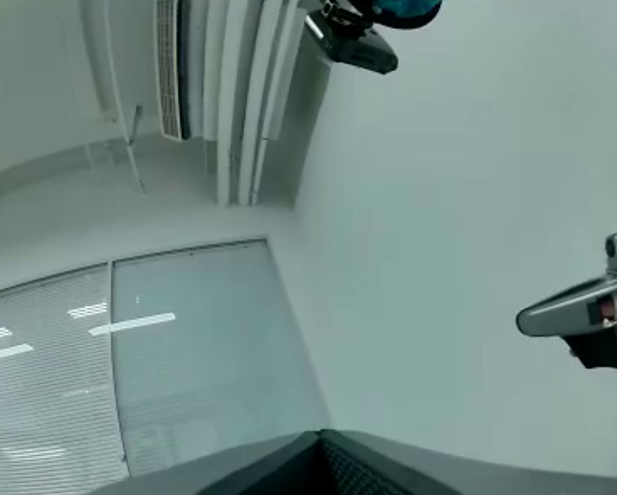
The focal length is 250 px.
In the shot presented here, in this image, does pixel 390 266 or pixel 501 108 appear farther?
pixel 390 266

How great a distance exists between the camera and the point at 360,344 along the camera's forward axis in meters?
1.45

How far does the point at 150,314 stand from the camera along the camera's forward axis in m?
1.44

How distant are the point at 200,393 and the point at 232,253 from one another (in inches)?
41.04

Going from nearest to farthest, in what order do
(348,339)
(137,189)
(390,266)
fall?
1. (390,266)
2. (348,339)
3. (137,189)

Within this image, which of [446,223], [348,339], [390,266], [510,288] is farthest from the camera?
[348,339]

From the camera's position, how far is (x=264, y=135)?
1872mm

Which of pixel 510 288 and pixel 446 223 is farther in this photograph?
pixel 446 223

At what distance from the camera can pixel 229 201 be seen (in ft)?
7.36

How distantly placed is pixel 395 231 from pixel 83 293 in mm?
1990

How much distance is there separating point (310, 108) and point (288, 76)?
34.5 centimetres

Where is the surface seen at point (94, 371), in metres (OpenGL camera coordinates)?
(-1.281, -0.655, -1.110)

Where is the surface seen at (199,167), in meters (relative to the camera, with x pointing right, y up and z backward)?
(-1.073, 0.830, -2.473)

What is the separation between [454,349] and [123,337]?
5.861ft

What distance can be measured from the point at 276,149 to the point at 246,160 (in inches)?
27.31

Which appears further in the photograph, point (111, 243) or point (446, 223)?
point (111, 243)

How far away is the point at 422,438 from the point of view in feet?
3.04

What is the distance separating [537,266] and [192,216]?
2.18 metres

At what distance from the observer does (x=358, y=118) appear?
1.39 meters

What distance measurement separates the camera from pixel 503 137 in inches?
26.94

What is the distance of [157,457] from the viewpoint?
920 mm

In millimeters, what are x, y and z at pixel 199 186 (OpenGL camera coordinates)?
(-999, 598, -2303)

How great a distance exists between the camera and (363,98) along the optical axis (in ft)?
4.37
